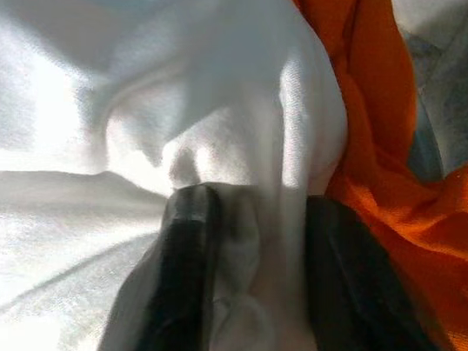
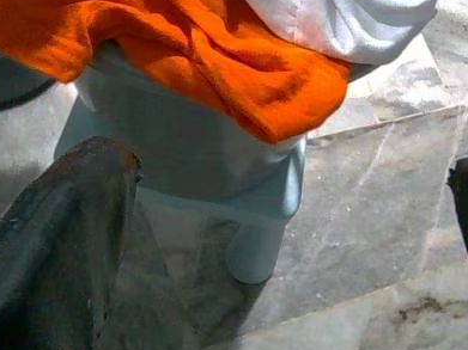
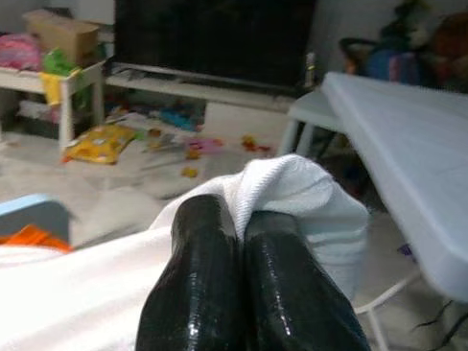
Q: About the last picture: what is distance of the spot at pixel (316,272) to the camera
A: 6.5 centimeters
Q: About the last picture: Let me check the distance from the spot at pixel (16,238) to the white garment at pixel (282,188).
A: 34.8 centimeters
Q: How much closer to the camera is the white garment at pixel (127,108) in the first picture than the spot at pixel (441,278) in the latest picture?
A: 27.5 centimeters
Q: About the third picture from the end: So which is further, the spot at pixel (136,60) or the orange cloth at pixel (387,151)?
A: the orange cloth at pixel (387,151)
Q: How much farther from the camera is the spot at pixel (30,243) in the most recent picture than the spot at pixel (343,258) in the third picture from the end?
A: 28.3 centimeters
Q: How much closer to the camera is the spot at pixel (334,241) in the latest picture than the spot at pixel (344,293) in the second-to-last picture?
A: 71.6 centimeters
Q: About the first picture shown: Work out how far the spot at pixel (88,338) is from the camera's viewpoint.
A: 8.9 centimeters
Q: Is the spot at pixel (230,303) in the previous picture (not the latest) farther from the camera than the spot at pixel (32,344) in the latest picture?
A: yes
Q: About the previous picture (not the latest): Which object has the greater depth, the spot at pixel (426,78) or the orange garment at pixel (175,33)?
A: the spot at pixel (426,78)
